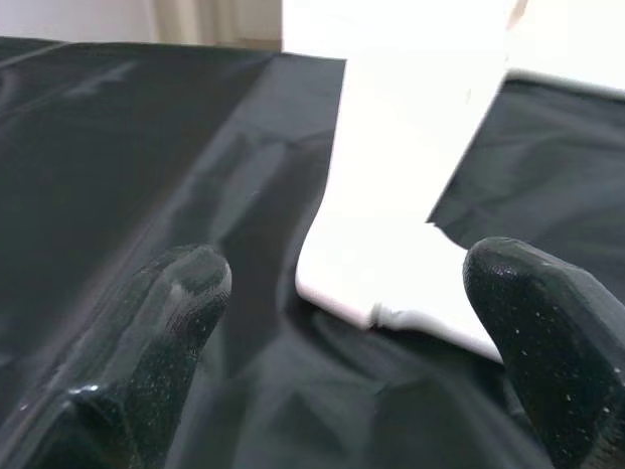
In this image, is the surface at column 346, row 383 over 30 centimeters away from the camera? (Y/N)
N
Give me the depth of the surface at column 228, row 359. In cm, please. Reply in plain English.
From the lens, the surface at column 228, row 359 is about 14.0 centimeters away.
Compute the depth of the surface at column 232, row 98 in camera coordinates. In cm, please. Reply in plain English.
The surface at column 232, row 98 has a depth from the camera of 37.1 centimeters.
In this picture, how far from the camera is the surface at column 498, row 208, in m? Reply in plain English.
The distance from the camera to the surface at column 498, row 208 is 0.227 meters.
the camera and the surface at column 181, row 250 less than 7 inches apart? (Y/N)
Y
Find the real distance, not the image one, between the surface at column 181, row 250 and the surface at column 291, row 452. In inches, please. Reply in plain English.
Straight-line distance, the surface at column 181, row 250 to the surface at column 291, row 452: 2.7 inches.
